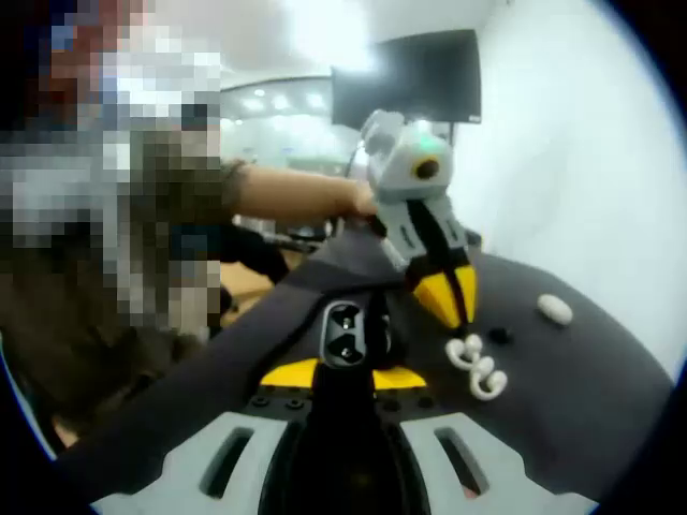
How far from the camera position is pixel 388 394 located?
73 millimetres

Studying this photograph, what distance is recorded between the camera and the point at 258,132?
2324 millimetres

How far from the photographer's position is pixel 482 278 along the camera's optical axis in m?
0.351

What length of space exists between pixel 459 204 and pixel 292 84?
2.270m

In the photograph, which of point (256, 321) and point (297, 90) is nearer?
point (256, 321)

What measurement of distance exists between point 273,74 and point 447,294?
3046 mm

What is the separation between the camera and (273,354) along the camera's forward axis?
0.416 feet

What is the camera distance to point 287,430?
0.173ft

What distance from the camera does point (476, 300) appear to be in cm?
25.0

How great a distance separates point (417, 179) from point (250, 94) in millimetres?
3052

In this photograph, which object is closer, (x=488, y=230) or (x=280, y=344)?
(x=280, y=344)

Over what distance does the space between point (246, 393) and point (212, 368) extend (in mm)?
28

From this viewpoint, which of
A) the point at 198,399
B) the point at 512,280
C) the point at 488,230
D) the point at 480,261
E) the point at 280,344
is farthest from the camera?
the point at 488,230

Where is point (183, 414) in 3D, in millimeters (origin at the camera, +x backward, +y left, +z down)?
(-68, 76, 73)

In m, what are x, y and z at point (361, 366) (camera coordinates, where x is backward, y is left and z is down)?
(-0.093, -0.007, 0.047)

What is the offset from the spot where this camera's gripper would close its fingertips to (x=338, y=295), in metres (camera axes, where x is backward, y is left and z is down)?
(-0.094, 0.017, -0.020)

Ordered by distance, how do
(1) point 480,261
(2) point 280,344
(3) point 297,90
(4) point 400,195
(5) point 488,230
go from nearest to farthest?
(2) point 280,344, (4) point 400,195, (1) point 480,261, (5) point 488,230, (3) point 297,90

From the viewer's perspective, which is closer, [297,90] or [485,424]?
[485,424]

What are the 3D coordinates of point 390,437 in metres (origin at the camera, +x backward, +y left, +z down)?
(-0.053, -0.014, 0.055)

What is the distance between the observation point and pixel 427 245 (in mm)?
214

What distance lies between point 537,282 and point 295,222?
1.723 feet

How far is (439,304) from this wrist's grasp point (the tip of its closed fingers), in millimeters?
76

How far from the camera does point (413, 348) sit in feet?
0.498

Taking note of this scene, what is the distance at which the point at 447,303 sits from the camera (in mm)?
166

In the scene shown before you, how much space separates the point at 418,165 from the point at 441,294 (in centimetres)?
10.6

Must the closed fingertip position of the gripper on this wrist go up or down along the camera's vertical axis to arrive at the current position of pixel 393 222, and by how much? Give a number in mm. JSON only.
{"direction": "up", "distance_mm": 88}

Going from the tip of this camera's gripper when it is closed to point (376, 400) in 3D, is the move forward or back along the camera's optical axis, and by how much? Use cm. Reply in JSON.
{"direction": "back", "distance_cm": 5.8}
